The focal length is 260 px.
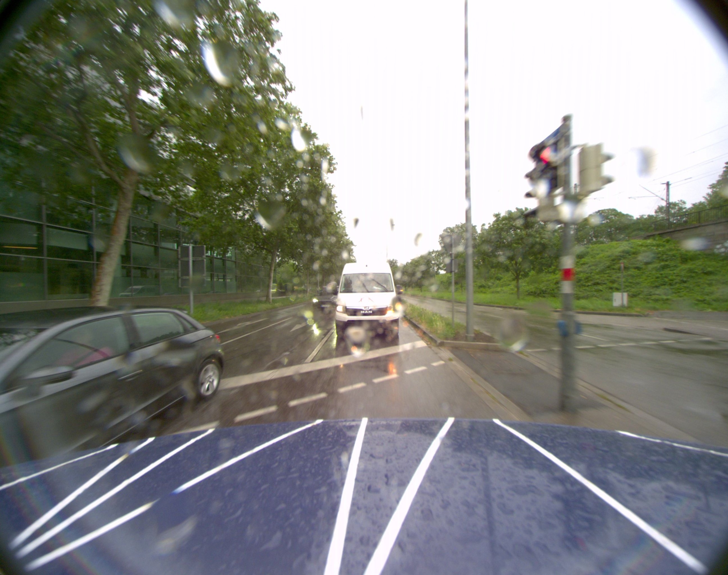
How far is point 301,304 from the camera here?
90.9 ft

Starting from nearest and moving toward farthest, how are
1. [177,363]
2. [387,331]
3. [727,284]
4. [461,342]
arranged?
[177,363] → [461,342] → [387,331] → [727,284]

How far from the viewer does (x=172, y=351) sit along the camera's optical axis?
10.4 feet

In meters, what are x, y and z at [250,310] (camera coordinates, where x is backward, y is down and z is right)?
(-17.35, 1.35, -7.79)

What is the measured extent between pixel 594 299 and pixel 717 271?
26.8 feet

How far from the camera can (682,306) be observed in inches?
616

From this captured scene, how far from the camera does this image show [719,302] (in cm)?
1530

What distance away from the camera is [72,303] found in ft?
52.3

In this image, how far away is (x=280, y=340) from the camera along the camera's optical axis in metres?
8.45

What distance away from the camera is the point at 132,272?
65.5 ft

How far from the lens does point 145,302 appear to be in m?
21.1

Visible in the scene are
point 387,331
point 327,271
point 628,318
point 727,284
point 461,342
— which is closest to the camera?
point 461,342

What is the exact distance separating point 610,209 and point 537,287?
51.1m

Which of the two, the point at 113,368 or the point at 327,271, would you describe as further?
the point at 327,271

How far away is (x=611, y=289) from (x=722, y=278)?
602cm

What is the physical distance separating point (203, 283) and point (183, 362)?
12516 mm

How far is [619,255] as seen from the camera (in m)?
23.3

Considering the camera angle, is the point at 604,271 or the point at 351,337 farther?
the point at 604,271

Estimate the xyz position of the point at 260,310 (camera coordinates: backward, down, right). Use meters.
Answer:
(-18.38, 1.44, -7.53)

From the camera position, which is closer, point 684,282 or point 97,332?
point 97,332

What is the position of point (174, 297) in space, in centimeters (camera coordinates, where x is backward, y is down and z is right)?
(-2419, 67, -1806)

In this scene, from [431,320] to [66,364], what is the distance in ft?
31.4

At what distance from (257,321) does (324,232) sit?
12.3 metres
